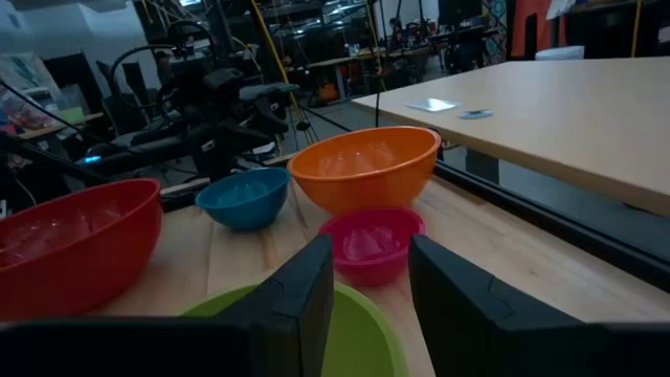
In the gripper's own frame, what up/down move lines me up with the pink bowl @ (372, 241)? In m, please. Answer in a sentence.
The gripper's vertical error to the pink bowl @ (372, 241), expressed in its own frame, is 0.147 m down.

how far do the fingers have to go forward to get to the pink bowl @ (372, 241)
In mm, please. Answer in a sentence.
Depth-wise, along the approach, the pink bowl @ (372, 241) lies in front of the fingers by 265 mm.

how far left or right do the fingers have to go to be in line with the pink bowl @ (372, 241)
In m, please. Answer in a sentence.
The left/right displacement of the pink bowl @ (372, 241) relative to the tool tip is 0.030 m right.

